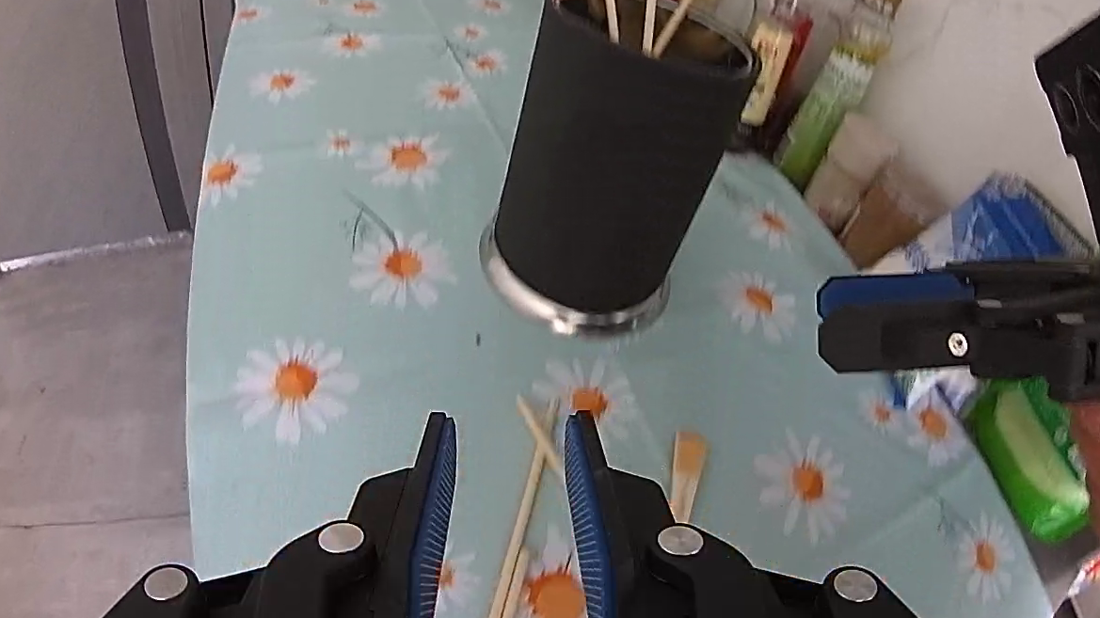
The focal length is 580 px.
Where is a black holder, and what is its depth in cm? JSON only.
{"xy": [617, 150], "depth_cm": 24.7}
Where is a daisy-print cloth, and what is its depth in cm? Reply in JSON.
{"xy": [346, 312], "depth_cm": 30.7}
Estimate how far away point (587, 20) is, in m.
0.276
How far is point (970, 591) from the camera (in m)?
0.234
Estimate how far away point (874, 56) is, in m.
0.383
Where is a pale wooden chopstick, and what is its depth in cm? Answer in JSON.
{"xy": [518, 571], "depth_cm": 22.9}
